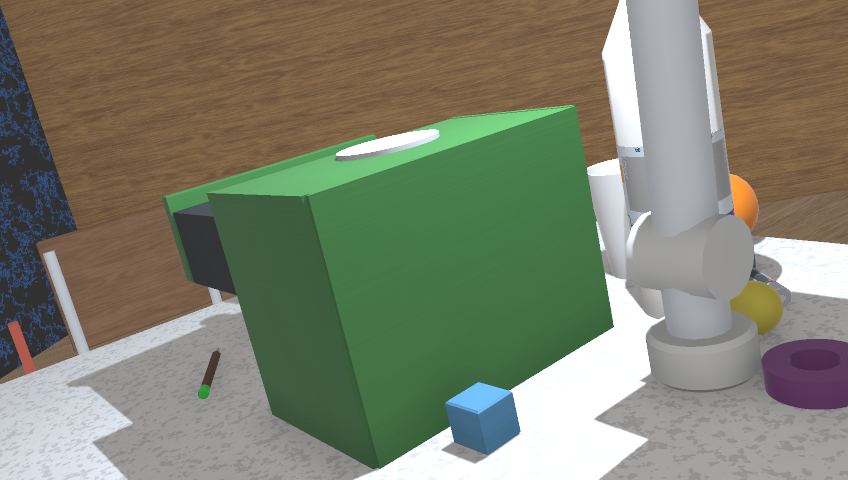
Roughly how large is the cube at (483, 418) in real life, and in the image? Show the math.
Actual size ≈ 4.9 cm
Edges: (475, 384), (491, 452)
Apparent size = √((491 - 475)² + (452 - 384)²) = 70 px
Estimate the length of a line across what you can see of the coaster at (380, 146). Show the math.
Actual size ≈ 8.5 cm
Edges: (337, 157), (438, 132)
Apparent size = √((438 - 337)² + (157 - 132)²) = 104 px
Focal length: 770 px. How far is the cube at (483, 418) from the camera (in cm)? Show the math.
Depth = focal length · actual size / apparent size = 770 · 4.9 / 70 = 53.9 cm
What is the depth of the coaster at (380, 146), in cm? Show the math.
Depth = focal length · actual size / apparent size = 770 · 8.5 / 104 = 62.9 cm
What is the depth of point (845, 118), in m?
3.655
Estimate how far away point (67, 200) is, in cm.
452.2
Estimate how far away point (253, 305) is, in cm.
61.1
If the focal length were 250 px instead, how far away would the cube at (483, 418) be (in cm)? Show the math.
Depth = focal length · actual size / apparent size = 250 · 4.9 / 70 = 17.5 cm
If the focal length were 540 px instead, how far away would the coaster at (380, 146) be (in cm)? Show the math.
Depth = focal length · actual size / apparent size = 540 · 8.5 / 104 = 44.1 cm
